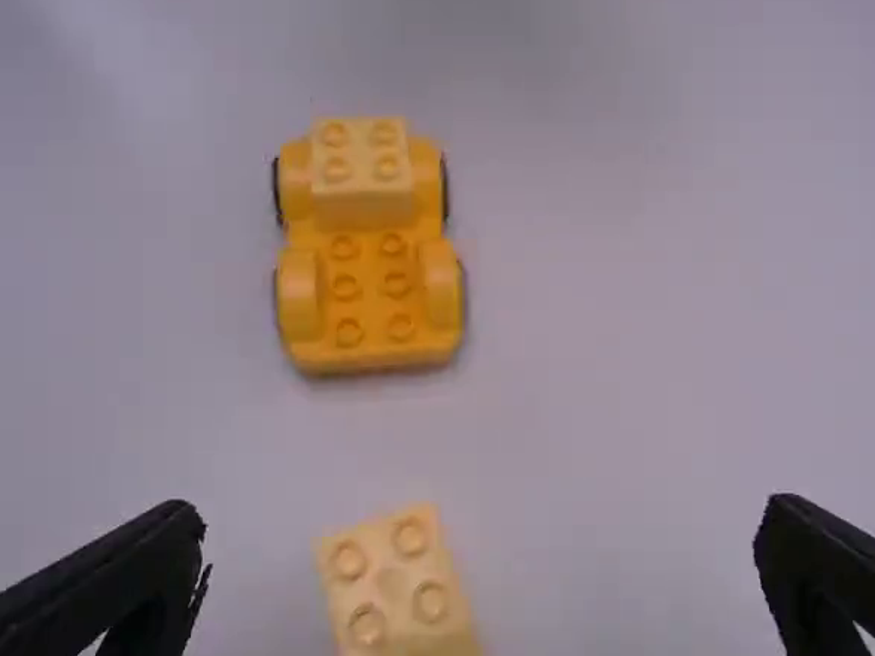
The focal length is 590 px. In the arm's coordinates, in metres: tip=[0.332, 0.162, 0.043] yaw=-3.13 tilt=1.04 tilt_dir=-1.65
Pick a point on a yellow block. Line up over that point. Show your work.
Yellow block: pixel (398, 609)
Where the gripper would land: (446, 592)
Gap right in the image ~ -0.012 m
Gap up in the image ~ -0.004 m
Image right, in the arm's axes = (cos(yaw), sin(yaw)) = (cos(-3.13), sin(-3.13)) = (-1.000, -0.012)
Image up, in the arm's axes = (-sin(yaw), cos(yaw)) = (0.012, -1.000)
Move = gap right * image right + gap up * image up = -0.012 * (-1.000, -0.012) + (-0.004) * (0.012, -1.000) = (0.012, 0.004) m
New position = tip + move = (0.332, 0.162) + (0.012, 0.004) = (0.344, 0.166) m
Length of the move = sqrt(0.012**2 + 0.004**2) = 0.013 m
Already lined up (within 0.02 m)? 0.013 < 0.02, so yes
